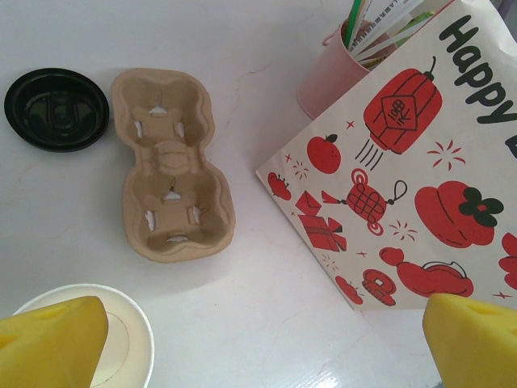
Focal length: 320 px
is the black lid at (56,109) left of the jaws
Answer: yep
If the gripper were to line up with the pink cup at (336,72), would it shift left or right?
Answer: With the gripper as reference, the pink cup at (336,72) sits to the right.
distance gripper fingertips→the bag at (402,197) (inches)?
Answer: Measured at the fingertips, my distance to the bag at (402,197) is 7.6 inches.
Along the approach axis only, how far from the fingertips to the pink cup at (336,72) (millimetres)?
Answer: The gripper's remaining advance to be level with the pink cup at (336,72) is 354 millimetres.
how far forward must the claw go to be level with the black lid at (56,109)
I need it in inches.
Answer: Along the tool axis, the black lid at (56,109) sits beyond the tool tip by 10.4 inches.
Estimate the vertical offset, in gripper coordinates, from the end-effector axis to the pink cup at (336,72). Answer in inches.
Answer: The TCP, moving up or down in gripper coordinates to center on the pink cup at (336,72), needs to go 1.5 inches up.
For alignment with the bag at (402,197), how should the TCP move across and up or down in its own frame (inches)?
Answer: The alignment correction needed for the bag at (402,197) in the tool frame is 4.3 inches right and 1.5 inches down.
